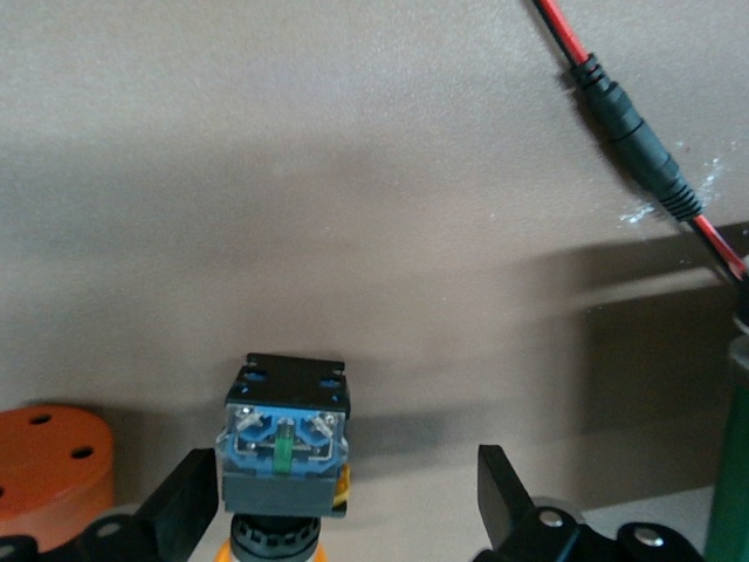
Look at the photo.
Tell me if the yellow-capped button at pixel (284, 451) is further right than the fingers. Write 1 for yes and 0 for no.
0
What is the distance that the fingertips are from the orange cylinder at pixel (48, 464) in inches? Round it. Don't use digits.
Four inches
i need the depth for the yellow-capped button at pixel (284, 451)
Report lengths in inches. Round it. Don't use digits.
Five inches
